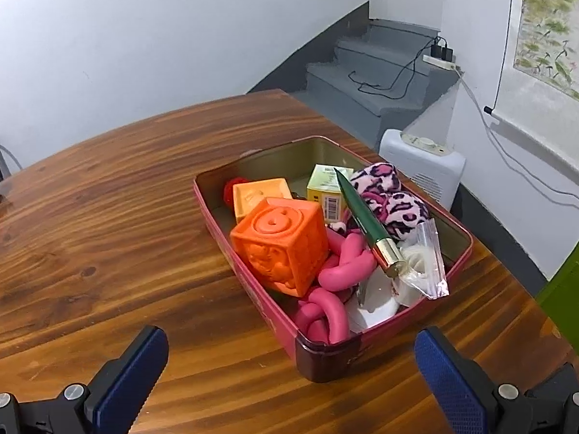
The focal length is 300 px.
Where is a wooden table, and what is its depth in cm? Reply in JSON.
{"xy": [68, 240], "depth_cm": 34.0}
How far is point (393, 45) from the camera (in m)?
1.408
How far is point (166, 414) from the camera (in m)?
0.187
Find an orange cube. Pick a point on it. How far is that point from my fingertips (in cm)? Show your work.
Where the fingertips would meet: at (289, 319), depth ≈ 13.1 cm
Orange cube: at (281, 247), depth ≈ 20.4 cm
Ahead = object depth - fingertip depth = 20.4 - 13.1 = 7.3 cm
Right of the fingertips ≈ -0.5 cm
Down from the fingertips ≈ -3.1 cm
Straight-line distance = √(ahead² + right² + down²) = √(7.3² + (-0.5)² + (-3.1)²) = 7.9 cm
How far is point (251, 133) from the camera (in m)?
0.528
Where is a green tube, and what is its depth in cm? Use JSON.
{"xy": [364, 216], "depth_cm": 23.1}
